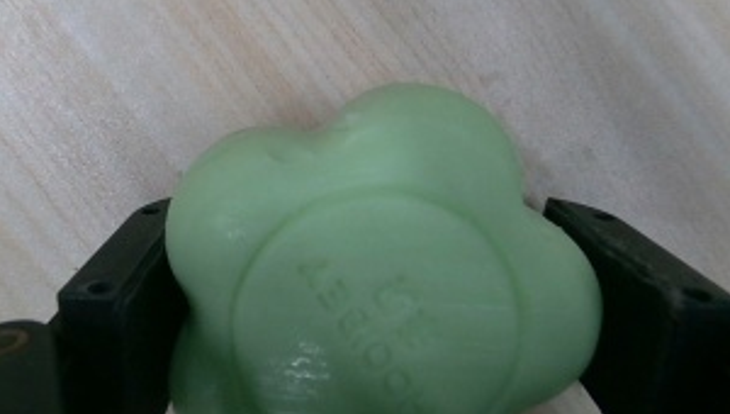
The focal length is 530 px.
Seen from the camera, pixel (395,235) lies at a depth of 2.6 inches.
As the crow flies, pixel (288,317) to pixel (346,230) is 0.5 inches.
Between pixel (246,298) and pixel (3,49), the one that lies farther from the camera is pixel (3,49).
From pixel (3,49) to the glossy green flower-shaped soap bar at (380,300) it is 3.4 inches.
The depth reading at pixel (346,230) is 2.6 inches.
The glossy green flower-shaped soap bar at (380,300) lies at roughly 2.6 inches from the camera.
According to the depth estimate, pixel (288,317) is 2.7 inches from the camera.
